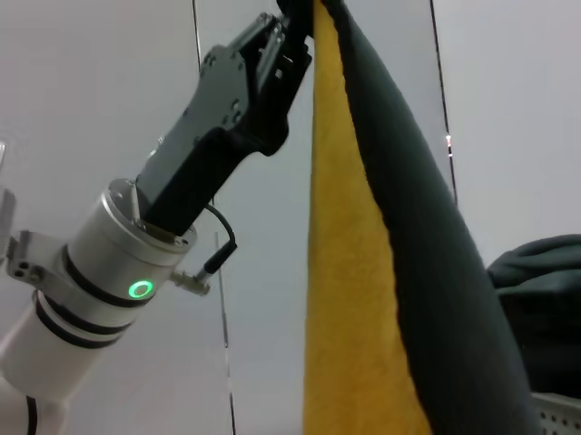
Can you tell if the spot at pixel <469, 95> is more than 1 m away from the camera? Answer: Nope.
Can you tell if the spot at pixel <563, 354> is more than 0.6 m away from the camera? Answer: Nope.
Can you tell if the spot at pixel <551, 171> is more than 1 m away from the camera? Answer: Nope.
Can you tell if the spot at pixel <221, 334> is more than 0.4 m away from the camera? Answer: Yep.
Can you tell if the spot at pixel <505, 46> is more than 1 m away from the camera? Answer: Nope.
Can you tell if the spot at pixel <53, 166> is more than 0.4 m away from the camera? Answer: Yep.
